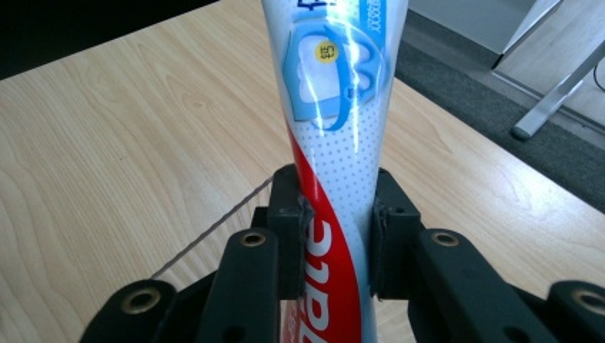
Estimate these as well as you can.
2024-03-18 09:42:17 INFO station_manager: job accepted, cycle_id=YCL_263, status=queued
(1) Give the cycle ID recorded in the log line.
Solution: The cycle ID is YCL_263.
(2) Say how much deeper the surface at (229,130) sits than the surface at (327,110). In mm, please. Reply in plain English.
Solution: 234 millimetres farther.
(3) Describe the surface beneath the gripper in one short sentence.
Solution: It is a light wood-grain tabletop.
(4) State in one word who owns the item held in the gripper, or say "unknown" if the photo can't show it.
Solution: Unknown
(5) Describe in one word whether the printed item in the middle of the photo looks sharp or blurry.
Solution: Sharp
